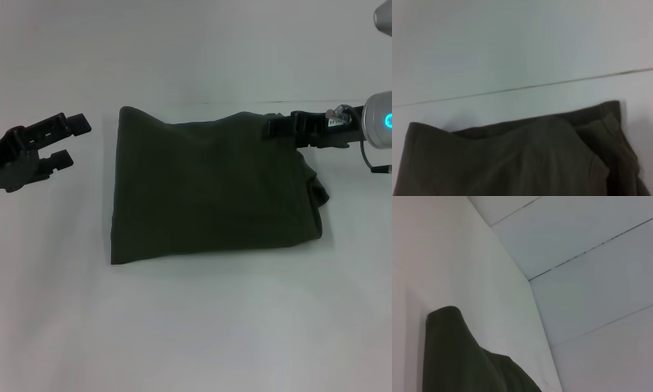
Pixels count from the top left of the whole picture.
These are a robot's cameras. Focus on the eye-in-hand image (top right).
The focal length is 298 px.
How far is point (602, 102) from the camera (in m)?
0.296
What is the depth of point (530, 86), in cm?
35.9
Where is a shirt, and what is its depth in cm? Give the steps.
Position in the image: (510, 161)
Endpoints: (403, 148), (631, 148)
Span in the image = 631 - 403 = 228 px
Actual span ~ 22.4 cm
Distance from the camera = focal length * actual span / span in the image = 298 * 22.4 / 228 = 29.3 cm
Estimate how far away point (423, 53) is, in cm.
52.6
